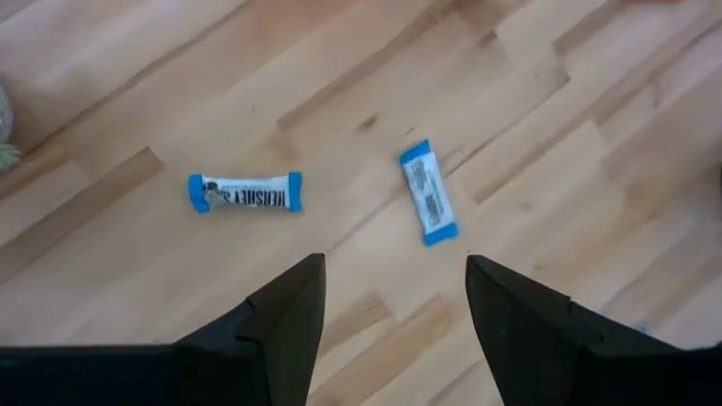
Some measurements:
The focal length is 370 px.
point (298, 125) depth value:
322 millimeters.
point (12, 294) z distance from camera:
292 millimeters.
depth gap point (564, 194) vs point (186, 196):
65 millimeters.
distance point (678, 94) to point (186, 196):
510 millimeters.
